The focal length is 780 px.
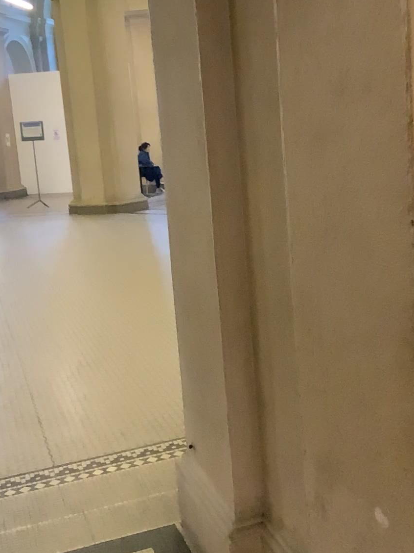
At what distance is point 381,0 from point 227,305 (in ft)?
4.07

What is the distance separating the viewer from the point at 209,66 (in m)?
2.25

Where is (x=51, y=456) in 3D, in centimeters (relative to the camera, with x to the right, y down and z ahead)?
(-72, 83, 374)

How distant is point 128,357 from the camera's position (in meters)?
5.07

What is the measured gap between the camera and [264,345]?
230cm

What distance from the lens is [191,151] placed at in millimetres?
2452

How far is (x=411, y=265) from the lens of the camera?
4.38 ft

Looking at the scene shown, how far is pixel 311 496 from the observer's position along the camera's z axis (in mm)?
1902

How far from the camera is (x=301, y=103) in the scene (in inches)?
64.1

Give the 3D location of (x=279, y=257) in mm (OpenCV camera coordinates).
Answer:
(199, -51, 2138)

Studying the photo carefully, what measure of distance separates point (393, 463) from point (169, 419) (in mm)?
2704

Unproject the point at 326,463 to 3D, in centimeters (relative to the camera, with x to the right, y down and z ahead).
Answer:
(27, 42, 178)

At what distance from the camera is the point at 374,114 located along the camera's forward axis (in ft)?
4.44

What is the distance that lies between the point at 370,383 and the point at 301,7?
0.77 m

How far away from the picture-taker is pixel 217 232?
2323 millimetres
